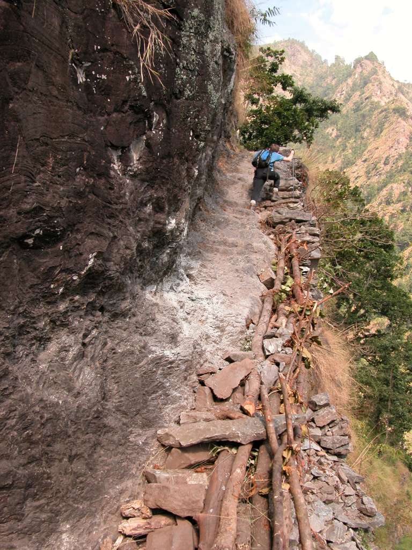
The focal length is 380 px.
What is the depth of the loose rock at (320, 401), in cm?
409.4
